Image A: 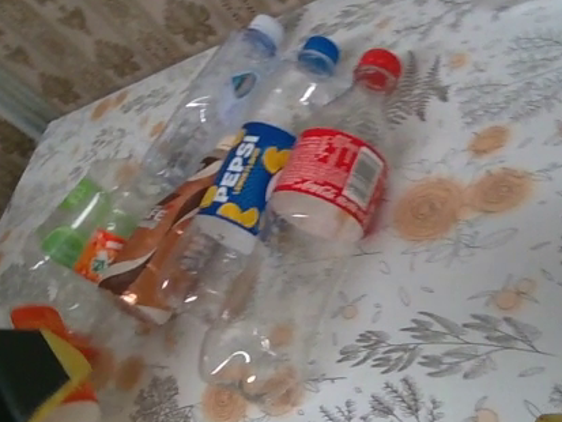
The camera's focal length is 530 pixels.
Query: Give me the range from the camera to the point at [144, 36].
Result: 26.7 inches.
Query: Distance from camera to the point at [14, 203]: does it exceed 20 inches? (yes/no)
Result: Yes.
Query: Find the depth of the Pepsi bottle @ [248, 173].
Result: 14.0 inches.
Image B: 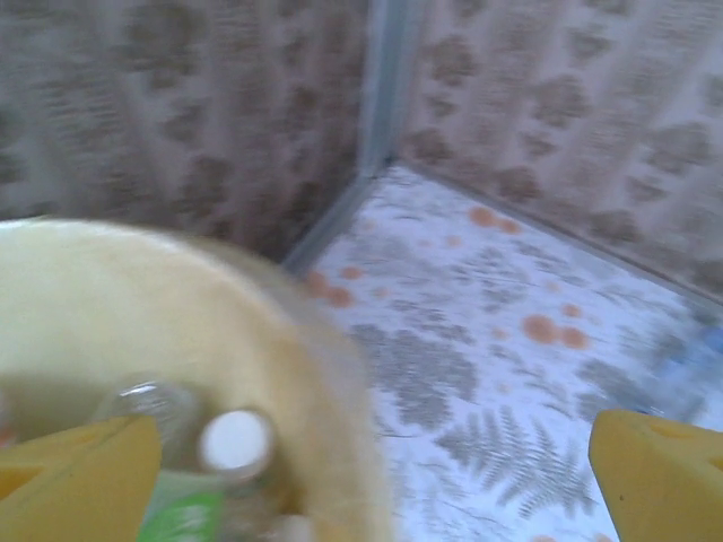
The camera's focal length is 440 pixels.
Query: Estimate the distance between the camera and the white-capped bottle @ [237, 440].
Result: 10.5 inches.
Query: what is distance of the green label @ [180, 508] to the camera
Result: 9.1 inches.
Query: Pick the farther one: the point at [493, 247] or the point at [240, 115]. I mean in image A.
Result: The point at [240, 115].
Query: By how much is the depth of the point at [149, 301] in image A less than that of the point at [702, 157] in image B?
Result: 4.8 inches.
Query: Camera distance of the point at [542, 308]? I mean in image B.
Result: 21.3 inches.
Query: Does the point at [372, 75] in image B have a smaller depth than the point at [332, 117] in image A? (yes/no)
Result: No.
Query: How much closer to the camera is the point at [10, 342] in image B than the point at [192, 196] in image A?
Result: 6.8 inches.
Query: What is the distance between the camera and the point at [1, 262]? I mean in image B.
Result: 7.9 inches.
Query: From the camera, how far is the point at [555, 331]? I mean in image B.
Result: 20.6 inches.
